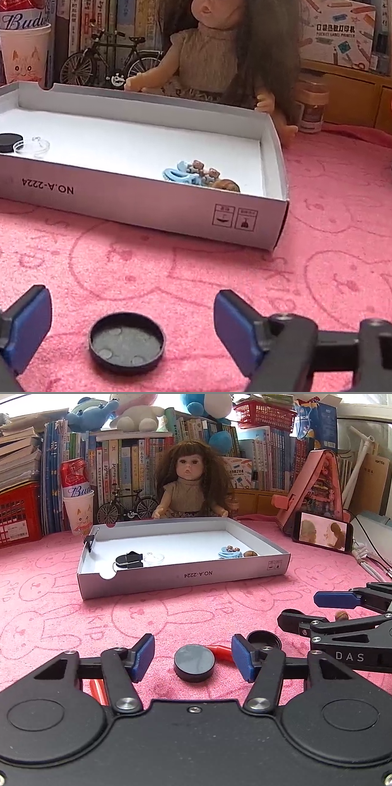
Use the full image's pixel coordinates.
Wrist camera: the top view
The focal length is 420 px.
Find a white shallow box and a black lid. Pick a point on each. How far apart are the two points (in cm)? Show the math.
White shallow box: pixel (86, 192), depth ~ 26.4 cm
Black lid: pixel (126, 342), depth ~ 17.6 cm
Offset across the image ~ 7.2 cm
Depth offset = 26.4 - 17.6 = 8.8 cm
Distance = sqrt(offset across the image**2 + depth offset**2) = sqrt(7.2**2 + 8.8**2) = 11.4 cm
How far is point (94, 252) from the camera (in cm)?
23.8
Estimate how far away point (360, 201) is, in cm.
33.7
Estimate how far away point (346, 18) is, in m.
0.49
